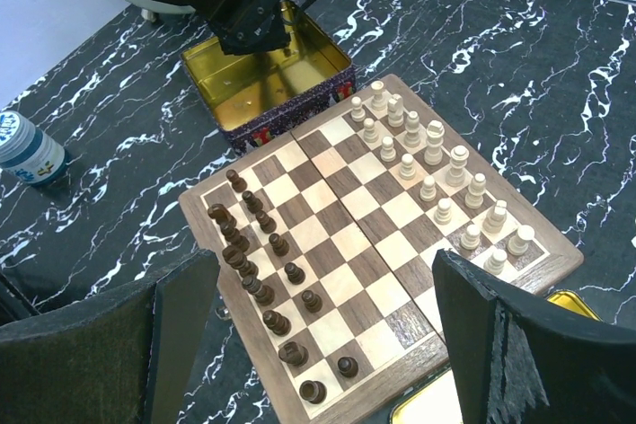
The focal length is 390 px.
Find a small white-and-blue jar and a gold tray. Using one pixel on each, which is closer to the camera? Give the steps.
Small white-and-blue jar: at (10, 143), depth ≈ 44.8 cm
Gold tray: at (248, 83), depth ≈ 51.9 cm
Comparison: 44.8 < 51.9
Closer: small white-and-blue jar
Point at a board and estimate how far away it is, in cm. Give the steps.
Location: (369, 325)
Edge pixels: (238, 329), (369, 241)
Size in pixels = √((369 - 238)² + (329 - 241)²) = 158 px
True size ≈ 14.2 cm
Distance from the camera = focal length × true size / size in pixels = 390 × 14.2 / 158 = 35.1 cm
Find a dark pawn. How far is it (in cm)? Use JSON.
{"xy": [312, 387], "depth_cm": 29.1}
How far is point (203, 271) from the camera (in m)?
0.13
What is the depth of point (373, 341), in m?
0.32
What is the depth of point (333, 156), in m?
0.41
